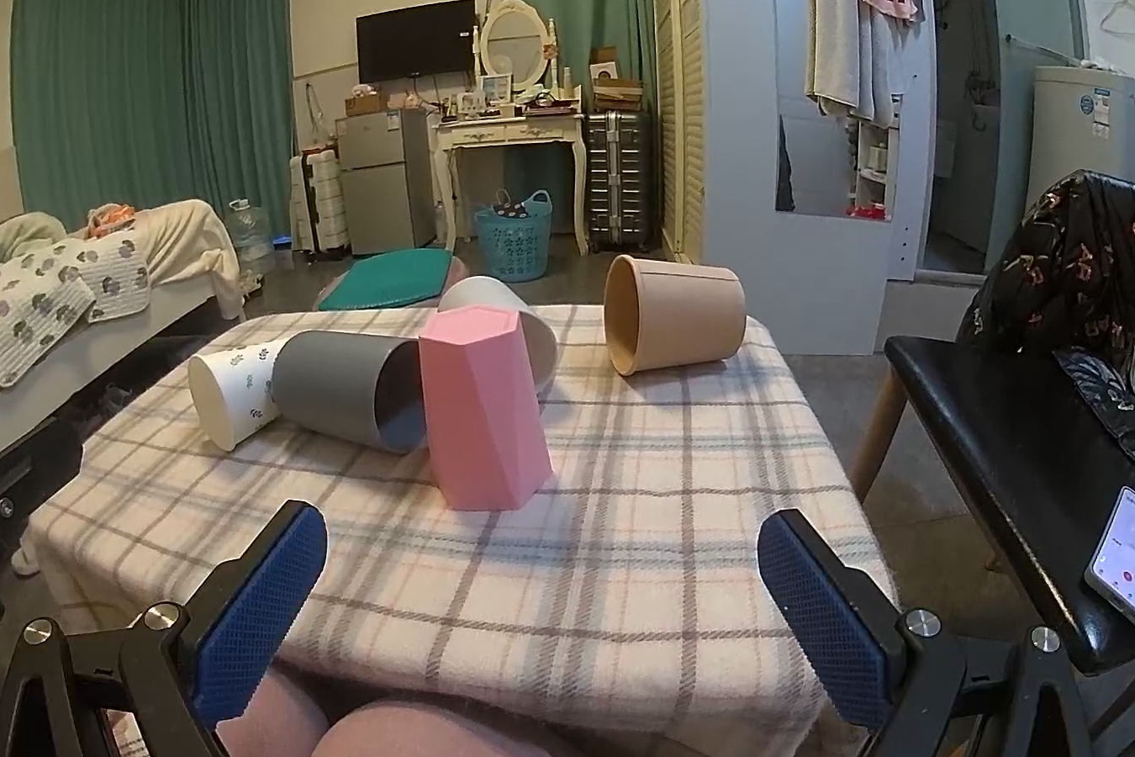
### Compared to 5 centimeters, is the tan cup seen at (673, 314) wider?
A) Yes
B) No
A

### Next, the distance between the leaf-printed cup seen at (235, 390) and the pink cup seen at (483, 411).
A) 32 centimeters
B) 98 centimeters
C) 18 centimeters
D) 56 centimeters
C

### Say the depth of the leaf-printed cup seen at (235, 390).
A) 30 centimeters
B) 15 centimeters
A

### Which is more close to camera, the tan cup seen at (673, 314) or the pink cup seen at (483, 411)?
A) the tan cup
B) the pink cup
B

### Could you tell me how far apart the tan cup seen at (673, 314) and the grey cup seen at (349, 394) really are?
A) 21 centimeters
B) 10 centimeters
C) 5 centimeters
A

